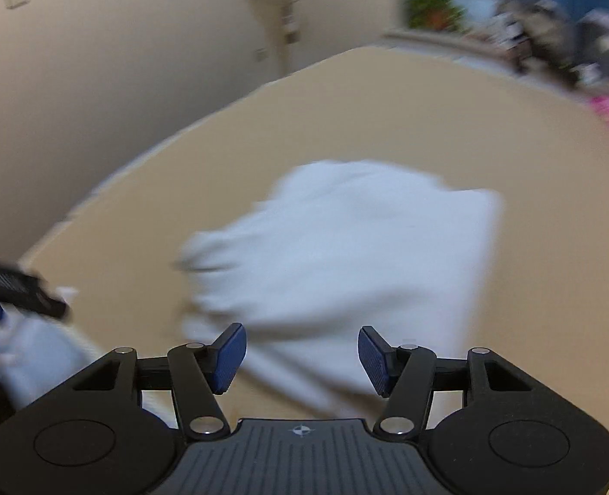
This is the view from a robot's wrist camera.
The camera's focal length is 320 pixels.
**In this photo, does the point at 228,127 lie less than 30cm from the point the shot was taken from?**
no

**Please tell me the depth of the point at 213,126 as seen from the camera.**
Its depth is about 61.8cm.

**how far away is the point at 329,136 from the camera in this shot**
It's 55.0cm away.

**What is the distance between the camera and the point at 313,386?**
The point at 313,386 sits about 22.4cm away.

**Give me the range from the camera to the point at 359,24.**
Around 170.7cm.

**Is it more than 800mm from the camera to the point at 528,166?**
no

